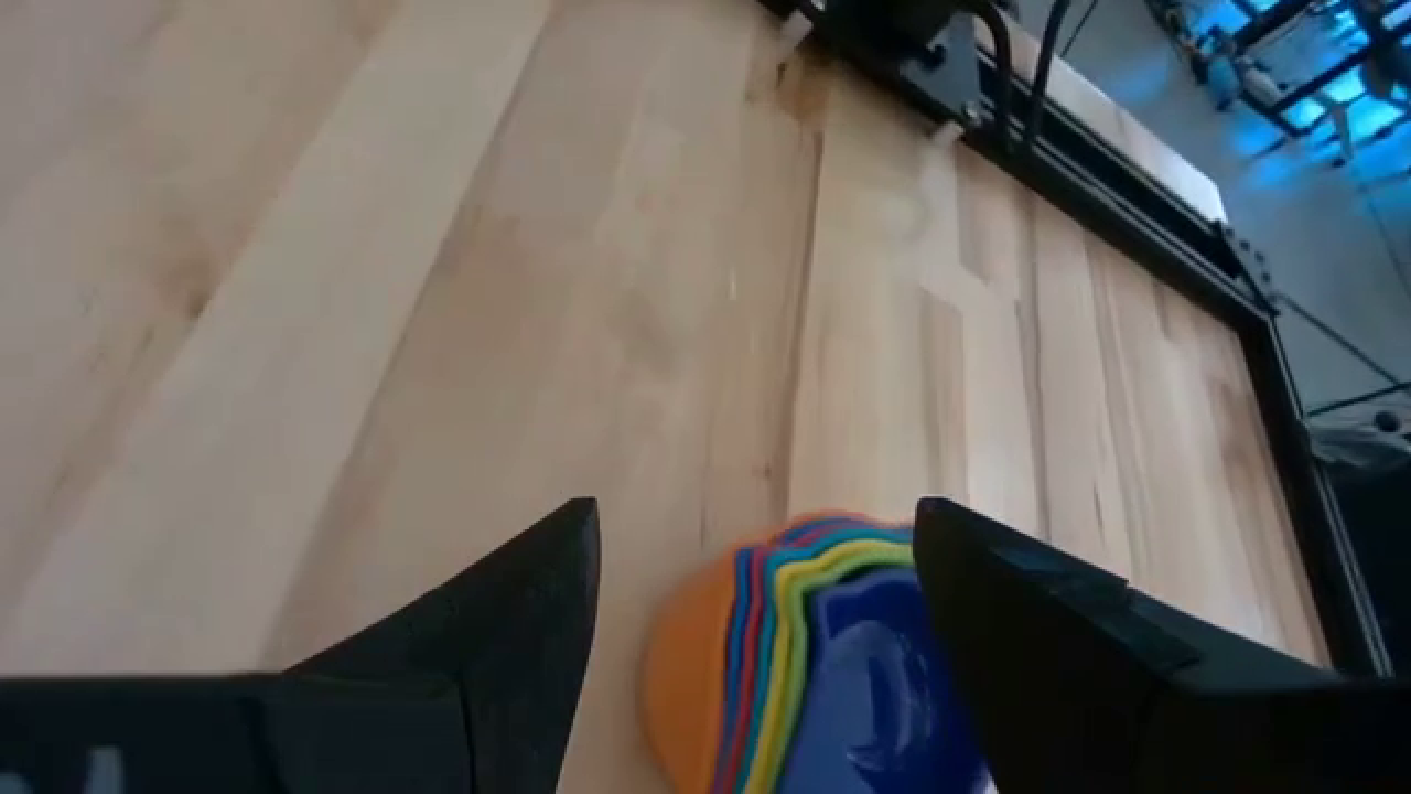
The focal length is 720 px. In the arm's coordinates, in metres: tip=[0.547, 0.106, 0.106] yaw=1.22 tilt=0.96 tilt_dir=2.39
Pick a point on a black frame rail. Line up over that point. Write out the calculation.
Black frame rail: at (953, 84)
Going straight down, the gripper lands at: (540, 636)
Gap right in the image ≈ 0.193 m
Gap up in the image ≈ 0.308 m
Image right, in the arm's axes = (cos(yaw), sin(yaw)) = (cos(1.22), sin(1.22)) = (0.344, 0.939)
Image up, in the arm's axes = (-sin(yaw), cos(yaw)) = (-0.939, 0.344)
Move = gap right × image right + gap up × image up = 0.193 × (0.344, 0.939) + 0.308 × (-0.939, 0.344) = (-0.223, 0.287) m
Goal = tip + move = (0.547, 0.106) + (-0.223, 0.287) = (0.324, 0.393) m
Length of the move = √((-0.223)² + 0.287²) = 0.363 m
Already lined up (within 0.02 m)? 0.363 ≥ 0.02, so no
